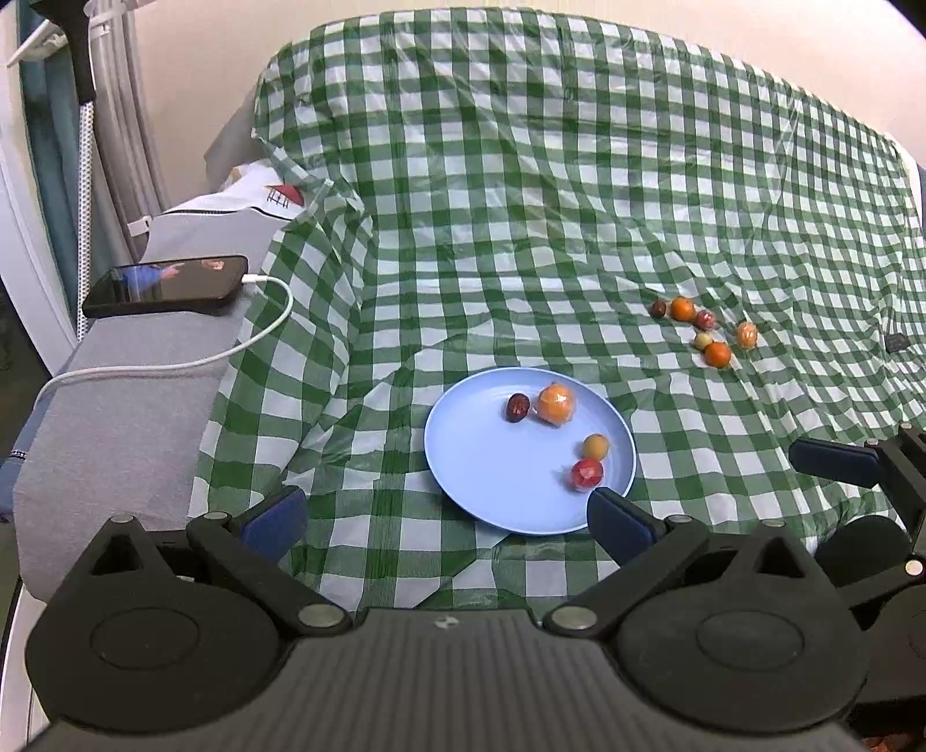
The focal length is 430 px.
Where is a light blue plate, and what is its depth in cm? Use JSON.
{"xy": [503, 471], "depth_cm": 38.7}
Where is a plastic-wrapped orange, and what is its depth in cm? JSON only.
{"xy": [554, 405], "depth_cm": 41.4}
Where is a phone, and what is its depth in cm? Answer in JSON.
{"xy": [204, 286], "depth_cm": 31.5}
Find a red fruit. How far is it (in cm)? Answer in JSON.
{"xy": [586, 474], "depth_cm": 35.6}
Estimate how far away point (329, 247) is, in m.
0.497
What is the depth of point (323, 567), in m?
0.304
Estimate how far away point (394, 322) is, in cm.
55.0
